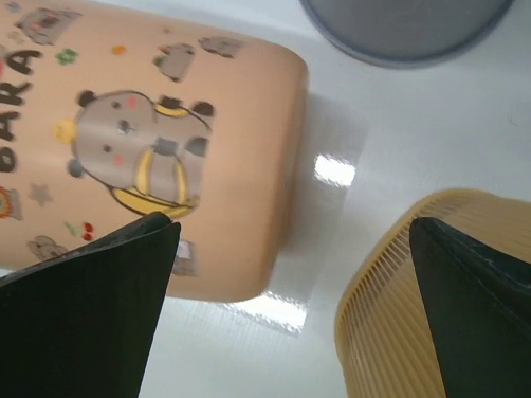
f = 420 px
Need the left-right offset of the tub located at (154, 129) wrt the fingertips. Measure in centimetres.
8.0 centimetres left

What depth does the camera see the tub located at (154, 129) at? Measure in centimetres.
23.6 centimetres

